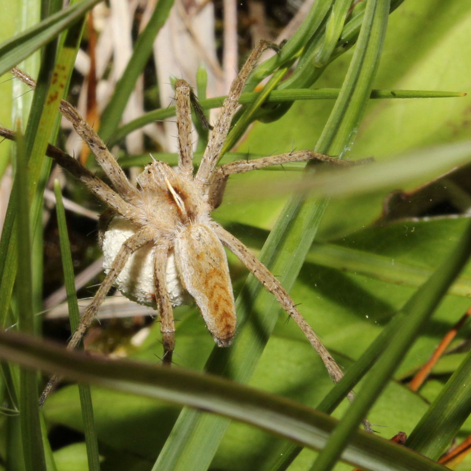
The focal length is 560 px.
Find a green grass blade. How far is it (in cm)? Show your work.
Position in the image: (272, 99)
Edges: (114, 133), (461, 94)
Size in the image = sqrt((461 - 114)**2 + (133 - 94)**2) = 349 px
True size ~ 2.4 cm
Distance from the camera = focal length * true size / size in the image = 560 * 2.4 / 349 = 3.9 cm
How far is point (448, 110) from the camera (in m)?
0.043
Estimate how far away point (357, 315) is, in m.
0.044
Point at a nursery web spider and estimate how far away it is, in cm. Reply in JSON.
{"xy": [174, 222], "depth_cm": 4.3}
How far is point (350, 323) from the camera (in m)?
0.044
